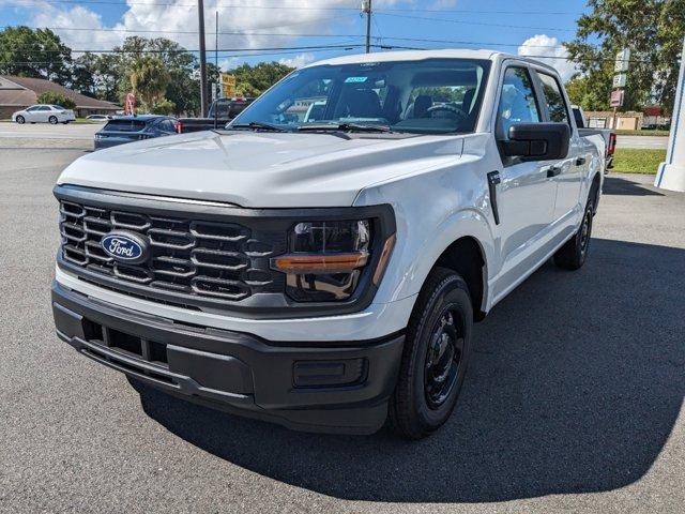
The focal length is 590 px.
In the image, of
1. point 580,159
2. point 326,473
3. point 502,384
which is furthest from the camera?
point 580,159

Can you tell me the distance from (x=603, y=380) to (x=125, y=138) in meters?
15.3

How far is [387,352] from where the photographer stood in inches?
90.8

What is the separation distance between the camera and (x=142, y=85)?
56094 millimetres

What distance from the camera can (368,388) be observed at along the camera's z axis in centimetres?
229

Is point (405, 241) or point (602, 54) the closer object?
point (405, 241)

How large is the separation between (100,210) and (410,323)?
144 centimetres

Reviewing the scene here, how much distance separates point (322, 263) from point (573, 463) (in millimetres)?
1593

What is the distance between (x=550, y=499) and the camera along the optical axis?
8.18 feet

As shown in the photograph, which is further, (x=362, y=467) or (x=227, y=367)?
(x=362, y=467)

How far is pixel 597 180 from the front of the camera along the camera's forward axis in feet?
20.7

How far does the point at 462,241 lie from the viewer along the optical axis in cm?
299

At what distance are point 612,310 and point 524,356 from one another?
1.46 metres

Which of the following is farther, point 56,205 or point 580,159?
point 56,205

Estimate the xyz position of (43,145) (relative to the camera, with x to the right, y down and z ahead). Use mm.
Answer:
(-12726, -4758, 24906)

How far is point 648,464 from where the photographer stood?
275cm

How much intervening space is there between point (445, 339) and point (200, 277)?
1.29 metres

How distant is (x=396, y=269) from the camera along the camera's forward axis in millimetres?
2297

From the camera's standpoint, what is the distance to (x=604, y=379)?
363 centimetres

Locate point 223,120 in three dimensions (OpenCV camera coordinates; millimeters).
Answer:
(-1127, -1289, 5531)

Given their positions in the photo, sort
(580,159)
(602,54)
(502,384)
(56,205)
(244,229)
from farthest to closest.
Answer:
(602,54), (56,205), (580,159), (502,384), (244,229)

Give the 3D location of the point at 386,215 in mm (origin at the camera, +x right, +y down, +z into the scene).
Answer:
(170, -158, 2244)

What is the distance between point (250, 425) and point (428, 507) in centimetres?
104
